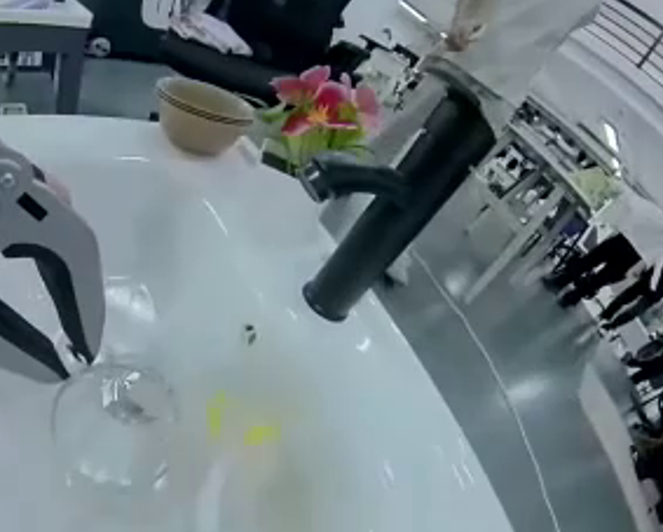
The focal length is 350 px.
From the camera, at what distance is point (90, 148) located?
314mm

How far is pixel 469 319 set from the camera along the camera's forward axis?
75.11 inches

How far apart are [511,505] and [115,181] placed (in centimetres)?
163.5

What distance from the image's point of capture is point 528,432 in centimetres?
157.1

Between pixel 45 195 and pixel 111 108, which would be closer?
pixel 45 195

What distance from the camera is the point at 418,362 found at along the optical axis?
31.7 centimetres

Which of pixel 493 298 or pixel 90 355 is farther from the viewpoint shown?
pixel 493 298

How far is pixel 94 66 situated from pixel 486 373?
2790 mm

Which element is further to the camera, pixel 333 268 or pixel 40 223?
pixel 333 268

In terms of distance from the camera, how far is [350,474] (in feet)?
0.701

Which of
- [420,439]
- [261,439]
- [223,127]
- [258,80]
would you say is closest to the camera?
[261,439]

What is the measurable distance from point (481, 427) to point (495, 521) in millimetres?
1320

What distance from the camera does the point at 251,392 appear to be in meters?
0.232

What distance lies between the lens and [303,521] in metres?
0.176

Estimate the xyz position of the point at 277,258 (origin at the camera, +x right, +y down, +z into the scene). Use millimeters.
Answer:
(-48, -7, 329)

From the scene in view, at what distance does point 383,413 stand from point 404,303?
1429mm

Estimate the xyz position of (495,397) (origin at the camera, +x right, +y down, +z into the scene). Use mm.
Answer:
(778, 547, 1583)

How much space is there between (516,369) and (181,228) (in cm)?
201.8

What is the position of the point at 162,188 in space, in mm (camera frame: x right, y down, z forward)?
(-160, -84, 333)

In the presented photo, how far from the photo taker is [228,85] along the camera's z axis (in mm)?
1048

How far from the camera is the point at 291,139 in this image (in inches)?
11.71

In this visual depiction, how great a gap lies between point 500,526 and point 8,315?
0.378 metres

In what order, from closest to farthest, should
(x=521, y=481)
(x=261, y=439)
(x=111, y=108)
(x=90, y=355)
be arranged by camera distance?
(x=90, y=355), (x=261, y=439), (x=521, y=481), (x=111, y=108)
